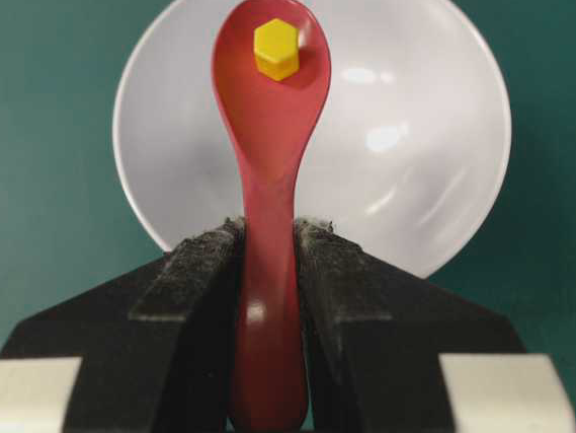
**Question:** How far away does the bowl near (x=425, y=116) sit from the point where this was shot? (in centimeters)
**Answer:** 30.2 centimeters

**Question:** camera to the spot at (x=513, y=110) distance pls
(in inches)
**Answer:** 13.2 inches

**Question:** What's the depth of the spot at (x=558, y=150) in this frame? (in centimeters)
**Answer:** 32.8 centimeters

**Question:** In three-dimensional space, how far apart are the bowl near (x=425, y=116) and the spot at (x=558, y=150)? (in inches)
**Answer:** 3.0 inches

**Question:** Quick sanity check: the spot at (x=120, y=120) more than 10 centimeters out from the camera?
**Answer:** Yep

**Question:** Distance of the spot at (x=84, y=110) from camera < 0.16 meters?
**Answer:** Nope

